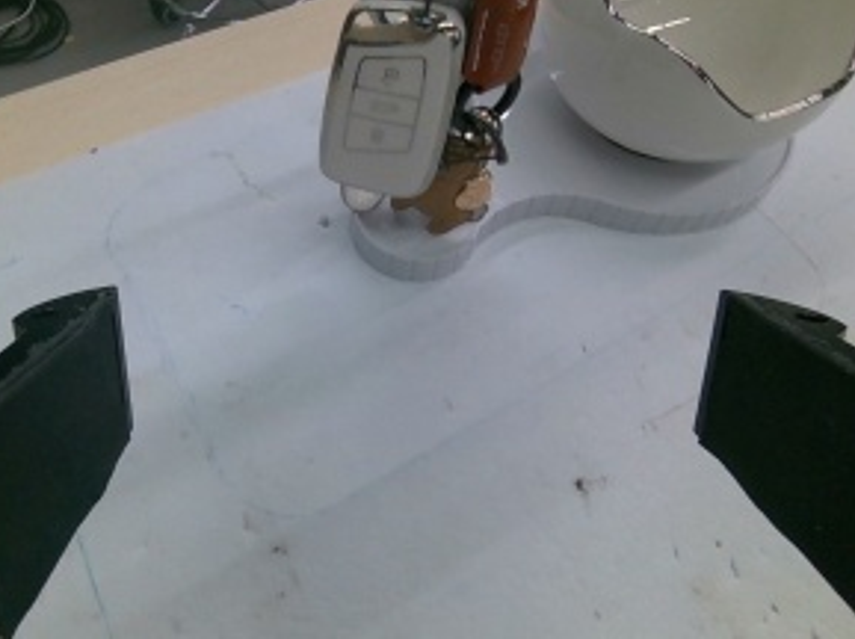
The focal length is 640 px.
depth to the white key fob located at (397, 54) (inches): 7
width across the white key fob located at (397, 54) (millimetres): 39
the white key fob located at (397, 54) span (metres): 0.06
